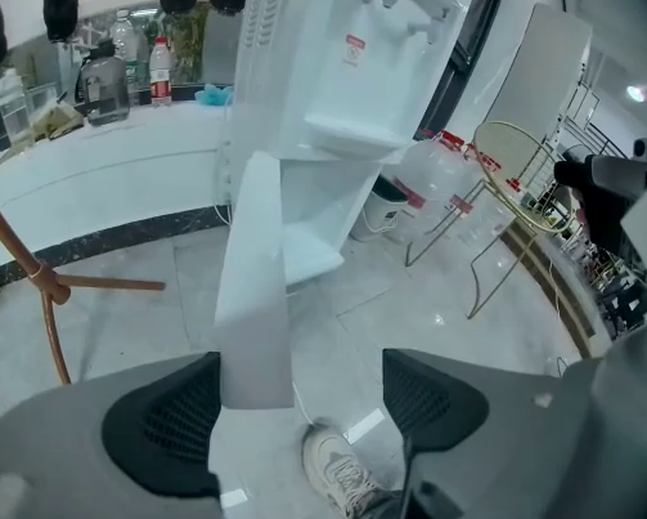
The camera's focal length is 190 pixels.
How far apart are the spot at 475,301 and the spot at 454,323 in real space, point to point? 0.256 meters
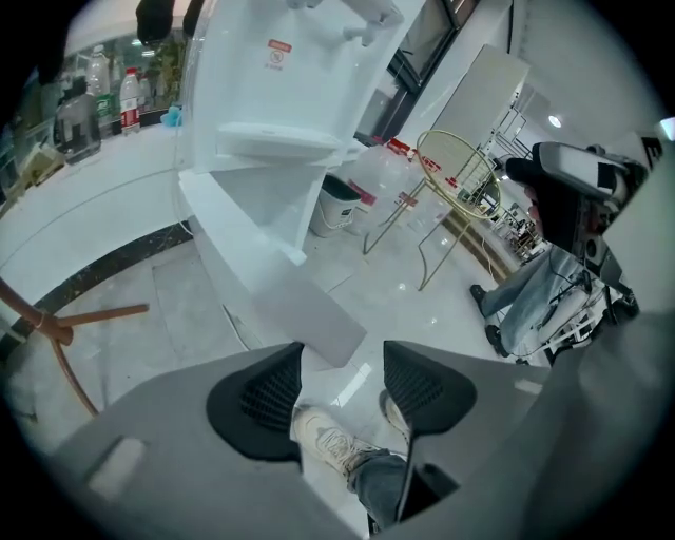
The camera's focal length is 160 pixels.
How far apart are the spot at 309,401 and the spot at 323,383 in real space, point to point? 0.064 meters
